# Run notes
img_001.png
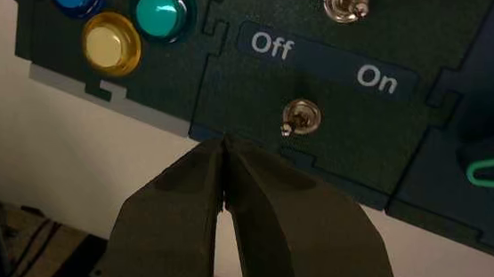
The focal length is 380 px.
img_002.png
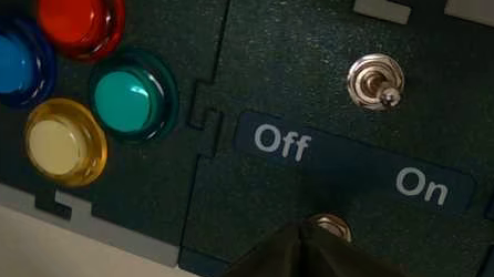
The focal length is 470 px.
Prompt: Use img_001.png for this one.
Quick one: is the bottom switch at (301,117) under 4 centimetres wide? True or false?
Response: True

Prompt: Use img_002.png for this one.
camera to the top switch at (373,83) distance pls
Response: The depth is 14 centimetres.

